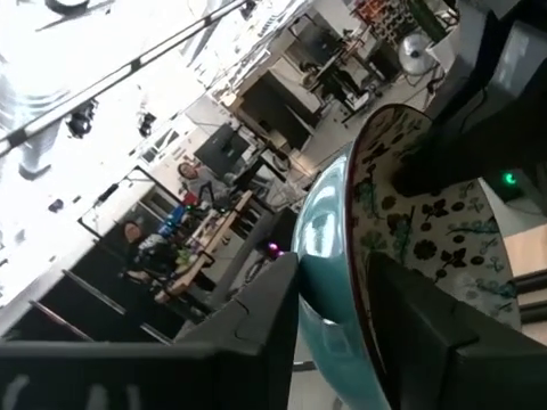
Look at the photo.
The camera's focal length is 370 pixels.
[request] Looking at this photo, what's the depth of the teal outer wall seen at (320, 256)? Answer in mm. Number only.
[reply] 93
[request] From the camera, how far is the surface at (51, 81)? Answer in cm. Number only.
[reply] 303.2
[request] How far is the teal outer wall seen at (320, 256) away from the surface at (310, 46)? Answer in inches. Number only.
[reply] 188.5
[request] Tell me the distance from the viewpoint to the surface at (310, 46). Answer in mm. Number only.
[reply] 4449
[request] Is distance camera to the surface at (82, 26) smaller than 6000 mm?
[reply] Yes
